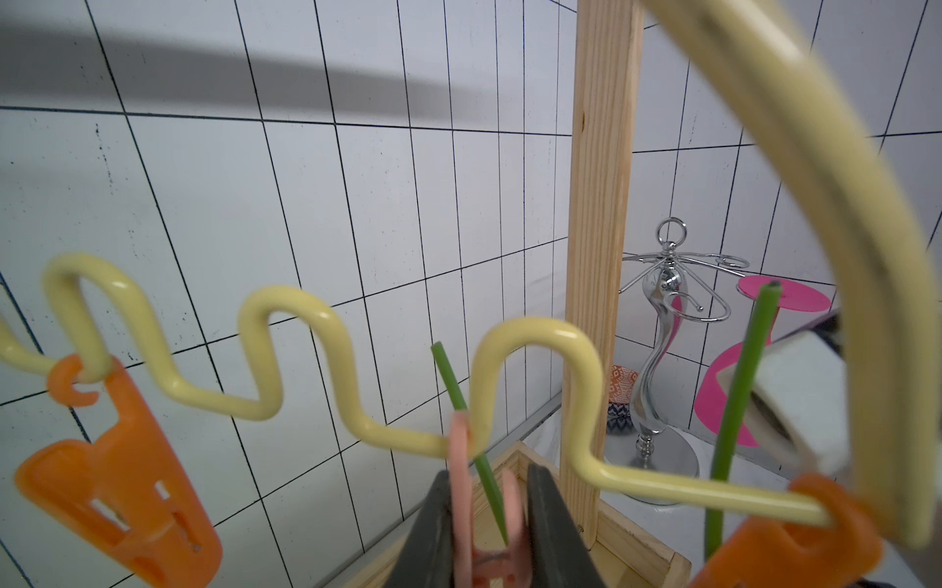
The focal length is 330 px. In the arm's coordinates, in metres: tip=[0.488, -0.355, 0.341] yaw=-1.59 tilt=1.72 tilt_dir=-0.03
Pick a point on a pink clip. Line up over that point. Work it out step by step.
Pink clip: at (472, 562)
Going straight down, the gripper lands at: (484, 481)
Gap right in the image ≈ -0.003 m
Gap up in the image ≈ -0.020 m
Image right, in the arm's axes = (cos(yaw), sin(yaw)) = (cos(-1.59), sin(-1.59)) = (-0.019, -1.000)
Image up, in the arm's axes = (-sin(yaw), cos(yaw)) = (1.000, -0.019)
Move = gap right · image right + gap up · image up = -0.003 · (-0.019, -1.000) + (-0.020) · (1.000, -0.019) = (-0.020, 0.003) m
Target = tip + move = (0.488, -0.355) + (-0.020, 0.003) = (0.468, -0.352) m
Length of the move = √((-0.020)² + 0.003²) = 0.02022 m
Lined up to begin with (within 0.02 m)? 0.02022 ≥ 0.02, so no
